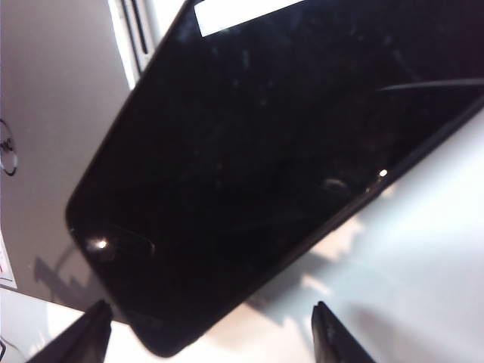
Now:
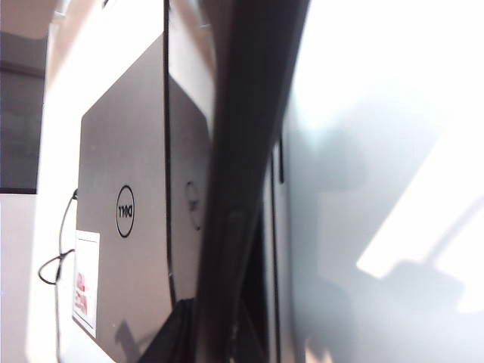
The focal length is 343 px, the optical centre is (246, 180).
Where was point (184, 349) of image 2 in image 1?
on the gripper
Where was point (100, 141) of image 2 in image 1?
out of view
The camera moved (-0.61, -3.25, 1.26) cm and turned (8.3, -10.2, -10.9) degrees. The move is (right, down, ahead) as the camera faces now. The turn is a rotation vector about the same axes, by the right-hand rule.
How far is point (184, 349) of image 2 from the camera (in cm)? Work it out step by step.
In image 1: it moves with the camera, so can't triangulate
Estimated depth ≈ 8.1 cm
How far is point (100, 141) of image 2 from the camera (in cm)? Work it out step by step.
In image 1: out of view, so can't triangulate
Estimated depth ≈ 24.3 cm
